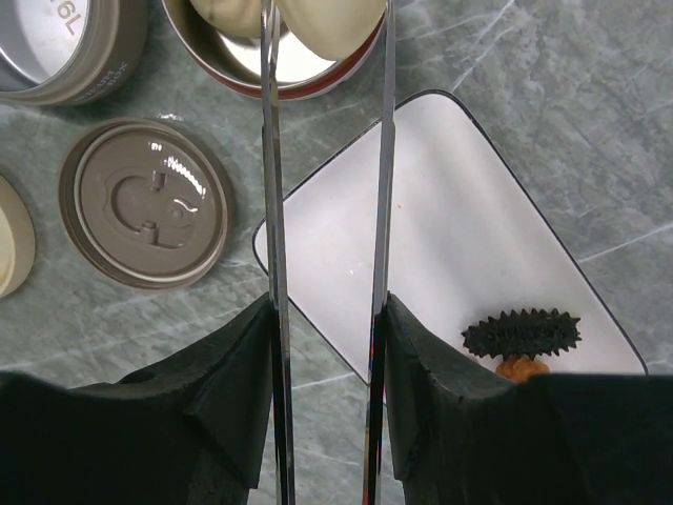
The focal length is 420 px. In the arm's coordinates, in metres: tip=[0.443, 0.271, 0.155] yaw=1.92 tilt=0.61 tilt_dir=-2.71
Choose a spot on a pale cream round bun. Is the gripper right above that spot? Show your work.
Pale cream round bun: at (237, 18)
Going straight down, the gripper lands at: (349, 226)
Offset right in the picture ≈ -0.058 m
Offset up in the picture ≈ 0.118 m
Picture right, in the arm's axes = (cos(yaw), sin(yaw)) = (cos(1.92), sin(1.92)) = (-0.342, 0.940)
Picture up, in the arm's axes = (-sin(yaw), cos(yaw)) = (-0.940, -0.342)
Move = offset right * picture right + offset up * picture up = -0.058 * (-0.342, 0.940) + 0.118 * (-0.940, -0.342) = (-0.091, -0.095) m
Target = tip + move = (0.443, 0.271) + (-0.091, -0.095) = (0.352, 0.176) m
Distance to move = sqrt((-0.091)^2 + (-0.095)^2) = 0.132 m
Lined up (within 0.02 m)? 0.132 >= 0.02, so no
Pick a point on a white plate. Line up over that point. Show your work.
White plate: at (475, 253)
Going straight down, the gripper lands at: (349, 226)
Offset right in the picture ≈ 0.082 m
Offset up in the picture ≈ -0.016 m
Picture right, in the arm's axes = (cos(yaw), sin(yaw)) = (cos(1.92), sin(1.92)) = (-0.342, 0.940)
Picture up, in the arm's axes = (-sin(yaw), cos(yaw)) = (-0.940, -0.342)
Move = offset right * picture right + offset up * picture up = 0.082 * (-0.342, 0.940) + (-0.016) * (-0.940, -0.342) = (-0.013, 0.083) m
Target = tip + move = (0.443, 0.271) + (-0.013, 0.083) = (0.430, 0.354) m
Distance to move = sqrt((-0.013)^2 + 0.083^2) = 0.084 m
Lined up to begin with (within 0.02 m)? 0.084 >= 0.02, so no
